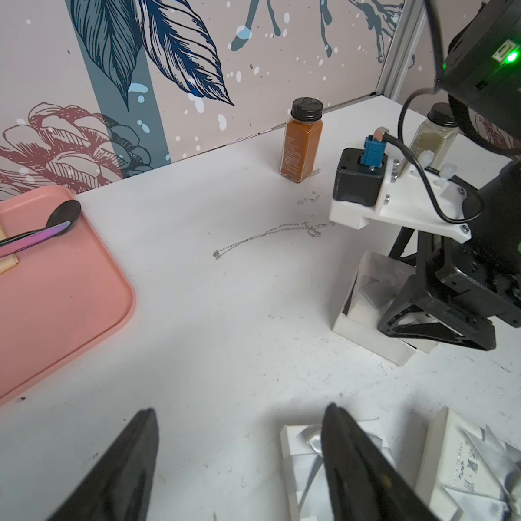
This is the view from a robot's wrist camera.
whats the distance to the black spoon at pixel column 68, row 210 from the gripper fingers About 38.3 centimeters.
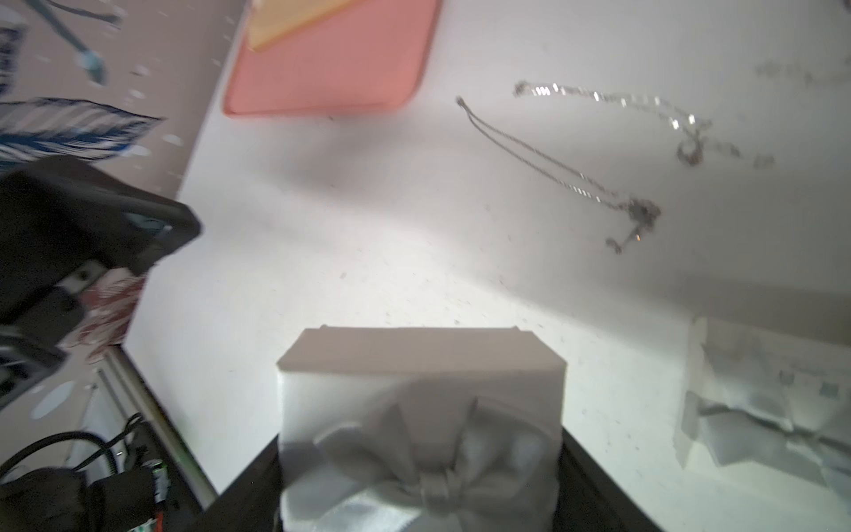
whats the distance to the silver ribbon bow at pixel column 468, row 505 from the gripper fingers About 2.6 centimeters.
